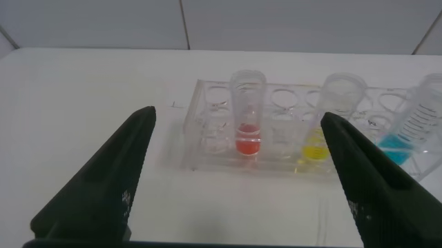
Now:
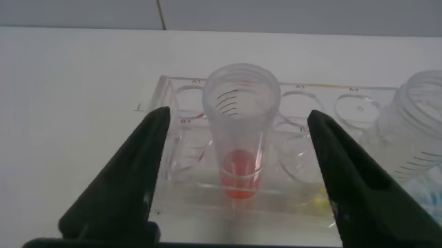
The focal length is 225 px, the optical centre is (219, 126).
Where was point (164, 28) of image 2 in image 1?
[189, 48]
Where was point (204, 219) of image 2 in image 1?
[223, 173]
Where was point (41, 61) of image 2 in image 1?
[99, 73]
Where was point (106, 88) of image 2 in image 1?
[149, 92]
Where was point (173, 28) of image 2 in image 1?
[196, 48]
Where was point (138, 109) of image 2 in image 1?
[174, 106]
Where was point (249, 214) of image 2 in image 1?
[253, 170]
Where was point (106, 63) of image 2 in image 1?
[147, 74]
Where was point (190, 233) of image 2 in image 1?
[214, 181]
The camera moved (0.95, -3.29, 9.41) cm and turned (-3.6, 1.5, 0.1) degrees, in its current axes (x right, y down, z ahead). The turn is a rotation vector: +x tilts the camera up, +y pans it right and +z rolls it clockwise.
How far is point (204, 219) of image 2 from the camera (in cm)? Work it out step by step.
Match in image 1: (223, 173)
Lens distortion: small
Corrected for the turn = (223, 173) rotated by (3.6, -1.5, -0.1) degrees = (217, 158)
Shift in y = 158 - 219 = -61 px
Pixels from centre = 158 - 126 = 32 px
Depth = (focal length * move down - pixels from centre * move ahead) / shift = (225 * (-3.29) - 32 * 9.41) / (-61) = (-740.25 - 301.12) / (-61) = -1041.37 / (-61) = 17.1 cm
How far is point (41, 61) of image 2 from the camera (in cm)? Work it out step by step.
Match in image 1: (99, 73)
Lens distortion: small
Corrected for the turn = (99, 73) rotated by (3.6, -1.5, -0.1) degrees = (89, 57)
Shift in x = 89 - 41 = 48 px
Pixels from centre = 89 - 219 = -130 px
Depth = (focal length * move right - pixels from centre * move ahead) / shift = (225 * 0.95 - (-130) * 9.41) / 48 = (213.75 - (-1223.3)) / 48 = 1437.05 / 48 = 29.9 cm
